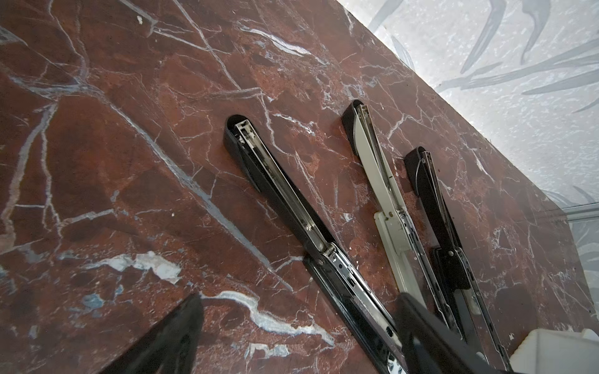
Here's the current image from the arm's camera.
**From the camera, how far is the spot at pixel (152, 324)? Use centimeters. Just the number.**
14.2

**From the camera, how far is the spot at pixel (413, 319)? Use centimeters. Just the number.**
7.9

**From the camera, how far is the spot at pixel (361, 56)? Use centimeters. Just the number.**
36.4

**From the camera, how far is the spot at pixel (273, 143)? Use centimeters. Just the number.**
22.9

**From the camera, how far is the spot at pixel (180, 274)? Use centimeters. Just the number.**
15.7

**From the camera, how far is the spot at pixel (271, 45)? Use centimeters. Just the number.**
27.3

